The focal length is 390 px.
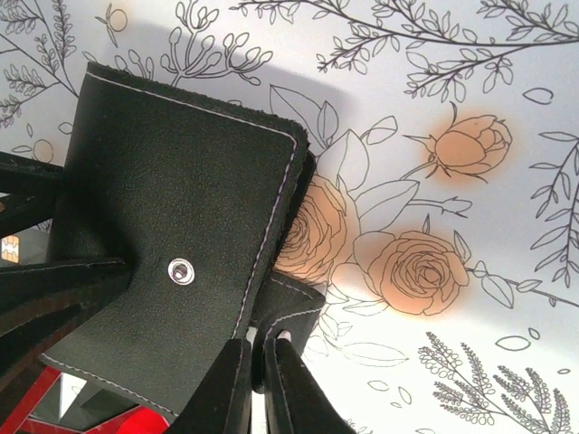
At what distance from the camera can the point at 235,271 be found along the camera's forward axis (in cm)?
11.3

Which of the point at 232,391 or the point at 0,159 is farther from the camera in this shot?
the point at 0,159

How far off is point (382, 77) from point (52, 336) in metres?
0.121

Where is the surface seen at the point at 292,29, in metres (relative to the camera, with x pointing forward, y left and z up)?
(0.115, -0.001, 0.055)

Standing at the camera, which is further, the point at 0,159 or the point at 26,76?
the point at 26,76

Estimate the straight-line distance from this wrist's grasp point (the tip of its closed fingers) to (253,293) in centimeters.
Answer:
2.4

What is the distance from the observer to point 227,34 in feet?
0.388

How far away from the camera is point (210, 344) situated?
0.392ft

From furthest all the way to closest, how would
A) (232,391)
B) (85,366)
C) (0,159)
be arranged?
(85,366)
(0,159)
(232,391)

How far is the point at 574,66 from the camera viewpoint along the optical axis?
10.6cm

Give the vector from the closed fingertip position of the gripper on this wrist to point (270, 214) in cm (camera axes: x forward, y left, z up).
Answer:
(1.3, -0.1, 3.5)

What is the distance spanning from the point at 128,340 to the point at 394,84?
115 mm

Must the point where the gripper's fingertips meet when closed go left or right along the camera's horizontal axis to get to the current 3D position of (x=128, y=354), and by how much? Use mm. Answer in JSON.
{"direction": "left", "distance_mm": 47}

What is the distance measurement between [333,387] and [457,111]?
95 mm

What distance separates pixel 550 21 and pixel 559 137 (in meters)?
0.030

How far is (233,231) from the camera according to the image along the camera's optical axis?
4.36 inches

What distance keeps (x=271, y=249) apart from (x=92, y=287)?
0.052 m

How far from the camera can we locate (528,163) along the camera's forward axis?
11.1 centimetres

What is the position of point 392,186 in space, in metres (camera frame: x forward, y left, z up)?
(0.118, -0.030, 0.009)

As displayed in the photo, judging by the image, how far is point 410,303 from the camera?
124mm

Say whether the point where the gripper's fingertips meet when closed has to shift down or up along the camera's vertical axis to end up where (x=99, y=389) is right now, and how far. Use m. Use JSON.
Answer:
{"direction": "down", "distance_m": 0.036}

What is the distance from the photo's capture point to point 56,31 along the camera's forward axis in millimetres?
127

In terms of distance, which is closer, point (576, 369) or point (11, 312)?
point (11, 312)

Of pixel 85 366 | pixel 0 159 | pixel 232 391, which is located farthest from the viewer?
pixel 85 366

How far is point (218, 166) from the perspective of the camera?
0.351 ft

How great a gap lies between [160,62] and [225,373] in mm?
100

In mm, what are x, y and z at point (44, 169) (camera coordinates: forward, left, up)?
(118, 79, 15)
